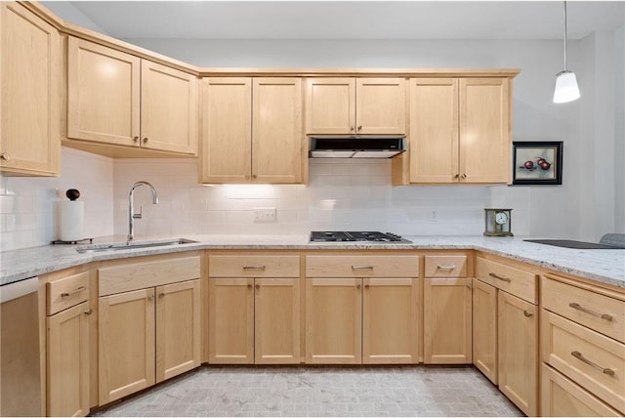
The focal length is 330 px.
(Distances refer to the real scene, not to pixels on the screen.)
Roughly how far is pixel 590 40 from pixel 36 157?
429cm

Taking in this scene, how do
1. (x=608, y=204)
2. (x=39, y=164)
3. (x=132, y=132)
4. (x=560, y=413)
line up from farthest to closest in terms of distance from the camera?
(x=608, y=204), (x=132, y=132), (x=39, y=164), (x=560, y=413)

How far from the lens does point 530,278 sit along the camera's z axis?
5.51 feet

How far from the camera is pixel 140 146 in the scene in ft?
7.55

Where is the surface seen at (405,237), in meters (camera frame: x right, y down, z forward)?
(0.78, 0.24, 2.73)

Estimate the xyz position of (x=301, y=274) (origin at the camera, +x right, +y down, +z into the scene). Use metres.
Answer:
(-0.08, 0.46, 2.29)

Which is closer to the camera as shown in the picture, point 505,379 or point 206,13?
point 505,379

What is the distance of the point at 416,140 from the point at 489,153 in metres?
0.60

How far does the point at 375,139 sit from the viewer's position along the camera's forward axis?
242 cm

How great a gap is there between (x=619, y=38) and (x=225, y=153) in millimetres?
3500

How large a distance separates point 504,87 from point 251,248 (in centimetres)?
234

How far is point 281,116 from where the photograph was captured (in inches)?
102

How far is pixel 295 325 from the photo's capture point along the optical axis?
229 centimetres

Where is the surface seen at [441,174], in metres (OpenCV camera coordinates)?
(1.04, -0.28, 2.61)

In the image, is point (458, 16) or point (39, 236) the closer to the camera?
point (39, 236)

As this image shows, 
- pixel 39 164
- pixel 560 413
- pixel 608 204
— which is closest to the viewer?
pixel 560 413

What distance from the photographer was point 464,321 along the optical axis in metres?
2.29

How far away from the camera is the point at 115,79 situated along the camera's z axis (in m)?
2.17

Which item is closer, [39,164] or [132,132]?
[39,164]

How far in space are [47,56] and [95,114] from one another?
375mm

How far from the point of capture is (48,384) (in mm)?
1490

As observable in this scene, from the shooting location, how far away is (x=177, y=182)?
2.92m

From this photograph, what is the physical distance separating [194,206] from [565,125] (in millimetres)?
3438
